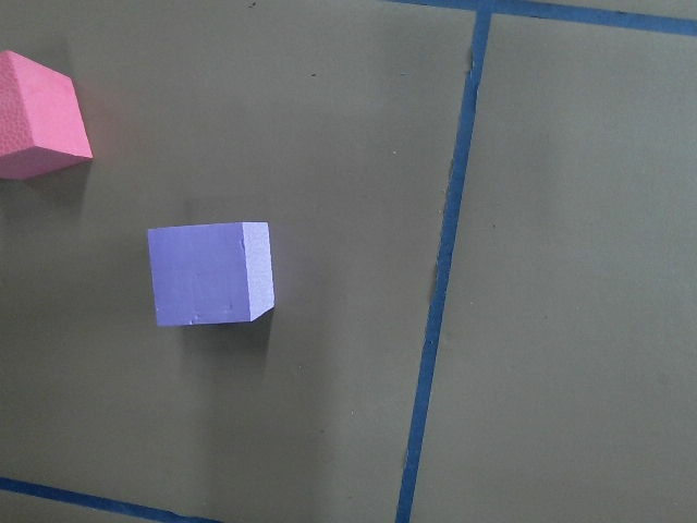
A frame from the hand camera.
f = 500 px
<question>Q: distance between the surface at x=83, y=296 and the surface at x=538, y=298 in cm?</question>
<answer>33.2 cm</answer>
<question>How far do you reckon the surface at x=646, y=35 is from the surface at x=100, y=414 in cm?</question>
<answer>47.2 cm</answer>
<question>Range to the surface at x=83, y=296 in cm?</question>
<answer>37.6 cm</answer>
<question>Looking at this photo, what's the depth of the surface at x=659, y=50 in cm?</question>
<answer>33.2 cm</answer>
